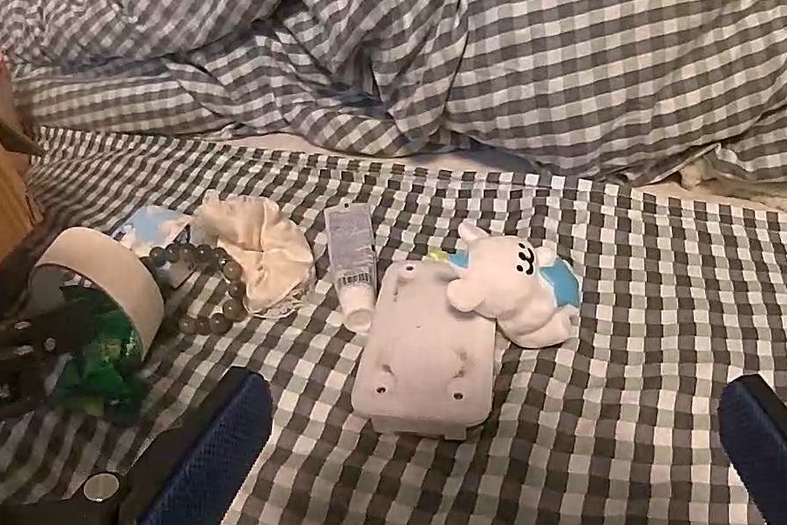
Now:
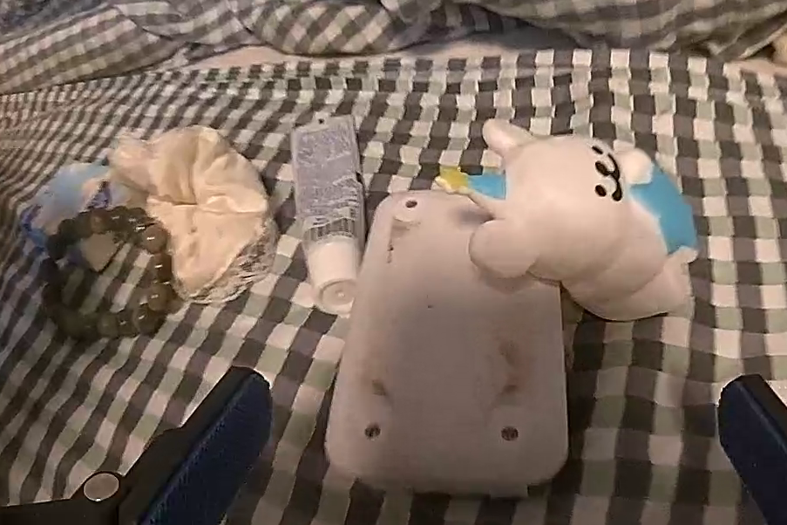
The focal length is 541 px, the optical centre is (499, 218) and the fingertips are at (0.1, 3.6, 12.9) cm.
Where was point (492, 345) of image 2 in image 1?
[453, 349]
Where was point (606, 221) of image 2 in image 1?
[522, 285]
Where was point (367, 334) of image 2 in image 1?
[379, 339]
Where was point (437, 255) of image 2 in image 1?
[424, 297]
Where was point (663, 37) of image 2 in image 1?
[590, 168]
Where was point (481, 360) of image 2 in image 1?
[446, 356]
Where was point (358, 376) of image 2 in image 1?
[373, 362]
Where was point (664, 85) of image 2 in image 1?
[584, 204]
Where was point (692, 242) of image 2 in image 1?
[576, 303]
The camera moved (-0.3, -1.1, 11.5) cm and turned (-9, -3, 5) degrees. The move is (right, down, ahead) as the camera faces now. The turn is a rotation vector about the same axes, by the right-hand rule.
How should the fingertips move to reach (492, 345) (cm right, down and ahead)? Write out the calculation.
Same point in image 1: (453, 349)
Lens distortion: small
Without the rotation = (453, 349) rotated by (9, 3, -5) degrees = (490, 264)
Disparity in y = 264 − 345 = -81 px
Pixels from centre = 264 − 218 = 46 px
Depth = (focal length × move down − pixels from centre × move ahead) / disparity = (541 × (-1.1) − 46 × 11.5) / (-81) = (-595.1 − 529) / (-81) = -1124.1 / (-81) = 13.9 cm
Right of the camera = (x − centre x) × depth / focal length = (492 − 499) × 13.9 / 541 = -0.2 cm
Down from the camera = (y − centre y) × depth / focal length = (345 − 218) × 13.9 / 541 = 3.3 cm
From the fingertips = (right, down, depth) − fingertips = (-0.2, 3.3, 13.9) − (0.1, 3.6, 12.9) = (-0.3, -0.3, 1.0) cm
Between the fingers? maybe
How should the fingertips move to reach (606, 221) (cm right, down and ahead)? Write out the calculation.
Same point in image 1: (522, 285)
Lens distortion: small
Without the rotation = (522, 285) rotated by (9, 3, -5) degrees = (552, 196)
Disparity in x = 552 − 606 = -54 px
Pixels from centre = 552 − 499 = 53 px
Depth = (focal length × move right − pixels from centre × move ahead) / disparity = (541 × (-0.3) − 53 × 11.5) / (-54) = (-162.3 − 609.5) / (-54) = -771.8 / (-54) = 14.3 cm
Right of the camera = (x − centre x) × depth / focal length = (606 − 499) × 14.3 / 541 = 2.8 cm
Down from the camera = (y − centre y) × depth / focal length = (221 − 218) × 14.3 / 541 = 0.1 cm
From the fingertips = (right, down, depth) − fingertips = (2.8, 0.1, 14.3) − (0.1, 3.6, 12.9) = (2.7, -3.5, 1.4) cm
Between the fingers? no
